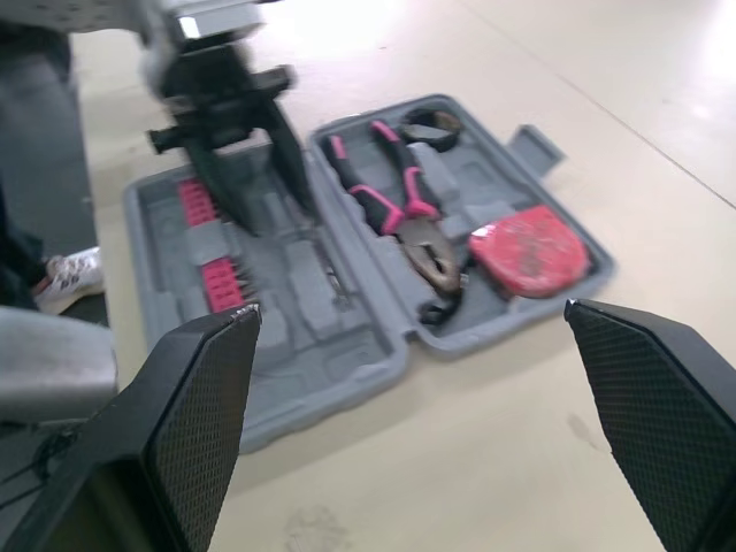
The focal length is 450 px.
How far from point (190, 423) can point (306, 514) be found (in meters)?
0.148

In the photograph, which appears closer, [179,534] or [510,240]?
[179,534]

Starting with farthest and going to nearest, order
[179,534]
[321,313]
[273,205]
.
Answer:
[273,205] > [321,313] > [179,534]

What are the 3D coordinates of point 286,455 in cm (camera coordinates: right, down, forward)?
(-3.7, 8.1, 20.4)

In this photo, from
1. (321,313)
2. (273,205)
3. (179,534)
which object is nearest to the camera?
(179,534)

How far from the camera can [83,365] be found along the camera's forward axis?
392 mm

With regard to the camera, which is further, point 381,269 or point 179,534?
point 381,269

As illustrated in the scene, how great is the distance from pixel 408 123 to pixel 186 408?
12.11 inches

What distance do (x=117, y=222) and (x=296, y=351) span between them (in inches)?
6.50

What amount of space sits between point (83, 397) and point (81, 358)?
38mm

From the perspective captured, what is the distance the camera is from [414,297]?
23.8cm

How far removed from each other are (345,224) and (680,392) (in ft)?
0.717

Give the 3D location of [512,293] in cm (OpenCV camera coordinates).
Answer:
(7.5, 0.9, 23.7)

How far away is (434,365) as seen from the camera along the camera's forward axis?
0.746ft

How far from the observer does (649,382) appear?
0.235 ft

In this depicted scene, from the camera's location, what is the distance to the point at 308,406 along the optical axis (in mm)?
204

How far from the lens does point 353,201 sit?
0.282 meters

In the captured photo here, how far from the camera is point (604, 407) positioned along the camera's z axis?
0.087 metres

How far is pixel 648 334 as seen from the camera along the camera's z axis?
0.073 m

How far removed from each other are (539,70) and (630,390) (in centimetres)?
40.1

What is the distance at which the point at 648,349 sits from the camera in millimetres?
72

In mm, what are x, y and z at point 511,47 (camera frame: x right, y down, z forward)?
(137, -221, 431)
